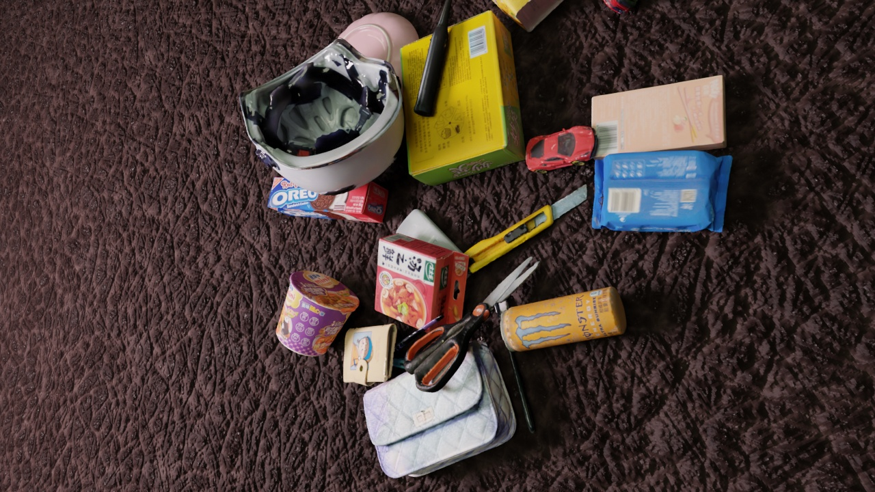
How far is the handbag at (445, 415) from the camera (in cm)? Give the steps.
Opposite edges: (370, 439), (505, 386)
True size across the line of sight ~ 19.3 cm
Size in pixels = sqrt((505 - 370)**2 + (439 - 386)**2) = 145 px
Focal length ~ 630 px
Distance = focal length * true size / size in pixels = 630 * 19.3 / 145 = 83.9 cm
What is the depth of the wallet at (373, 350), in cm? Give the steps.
Opposite edges: (370, 326), (370, 385)
True size across the line of sight ~ 8.6 cm
Size in pixels = 385 - 326 = 59 px
Distance = focal length * true size / size in pixels = 630 * 8.6 / 59 = 91.8 cm
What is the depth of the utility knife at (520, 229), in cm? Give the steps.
Opposite edges: (470, 261), (587, 189)
True size across the line of sight ~ 18.3 cm
Size in pixels = sqrt((587 - 470)**2 + (261 - 189)**2) = 137 px
Distance = focal length * true size / size in pixels = 630 * 18.3 / 137 = 84.2 cm
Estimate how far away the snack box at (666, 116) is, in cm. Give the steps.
Opposite edges: (591, 126), (724, 111)
True size across the line of sight ~ 16.6 cm
Size in pixels = sqrt((724 - 591)**2 + (126 - 111)**2) = 134 px
Distance = focal length * true size / size in pixels = 630 * 16.6 / 134 = 78.0 cm
